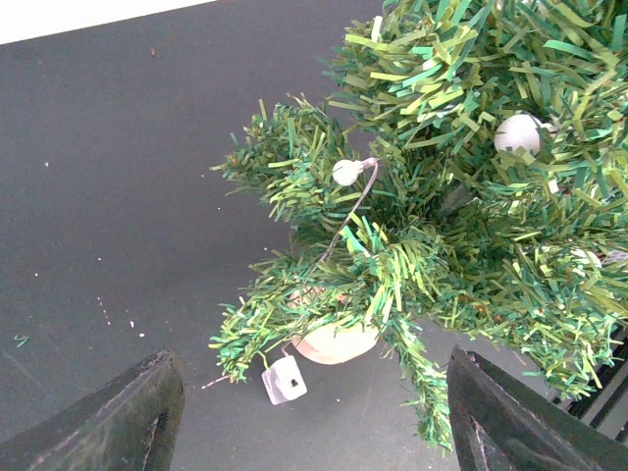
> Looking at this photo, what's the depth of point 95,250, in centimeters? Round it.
Around 39 centimeters
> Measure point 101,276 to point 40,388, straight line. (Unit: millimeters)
Around 108 millimeters
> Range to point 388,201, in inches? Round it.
Around 8 inches
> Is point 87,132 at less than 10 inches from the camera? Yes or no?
No
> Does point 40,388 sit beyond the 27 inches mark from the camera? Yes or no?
No
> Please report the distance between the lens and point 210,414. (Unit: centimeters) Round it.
Around 35 centimeters
